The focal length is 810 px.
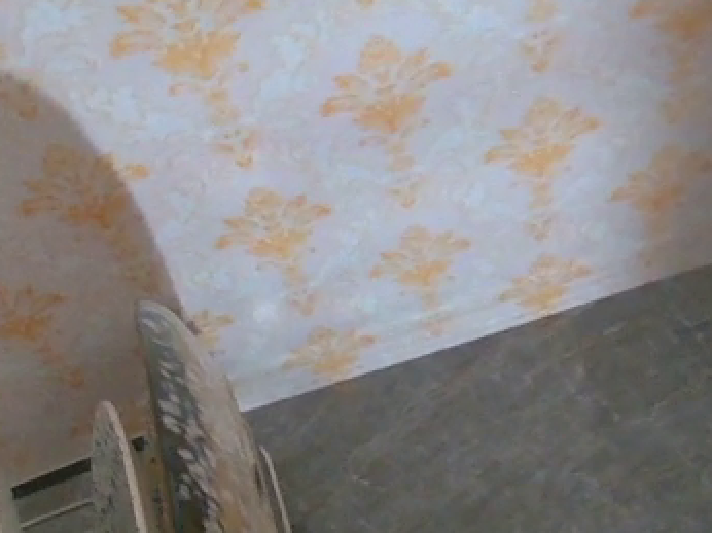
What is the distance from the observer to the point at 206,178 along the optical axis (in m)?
0.374

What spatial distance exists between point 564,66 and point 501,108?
3.4 centimetres

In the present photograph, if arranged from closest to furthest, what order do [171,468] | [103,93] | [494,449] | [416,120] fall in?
[171,468], [103,93], [416,120], [494,449]

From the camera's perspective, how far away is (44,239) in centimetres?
37.8

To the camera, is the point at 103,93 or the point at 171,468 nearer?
the point at 171,468

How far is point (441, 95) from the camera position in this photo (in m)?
0.370

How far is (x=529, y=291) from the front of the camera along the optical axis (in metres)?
0.508

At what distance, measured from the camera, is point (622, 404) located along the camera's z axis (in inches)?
19.08

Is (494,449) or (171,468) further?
(494,449)

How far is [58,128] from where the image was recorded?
33.4cm

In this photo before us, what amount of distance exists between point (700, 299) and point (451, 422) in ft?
0.592

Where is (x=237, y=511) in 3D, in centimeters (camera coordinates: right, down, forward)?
(-3.1, 6.5, 20.9)

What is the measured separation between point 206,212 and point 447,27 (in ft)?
0.463

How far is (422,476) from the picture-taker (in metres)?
0.482

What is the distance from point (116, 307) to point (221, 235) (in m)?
0.074

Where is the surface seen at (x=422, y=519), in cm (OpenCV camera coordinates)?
(3.9, 14.9, 46.7)

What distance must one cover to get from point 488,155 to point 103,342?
23.2 centimetres

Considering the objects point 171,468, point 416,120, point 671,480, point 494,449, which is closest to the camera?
point 171,468

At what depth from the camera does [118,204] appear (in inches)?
14.69

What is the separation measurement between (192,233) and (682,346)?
30.9 centimetres

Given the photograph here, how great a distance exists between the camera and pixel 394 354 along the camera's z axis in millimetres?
524

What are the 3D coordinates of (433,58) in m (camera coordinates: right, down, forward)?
(0.033, -0.090, 0.353)
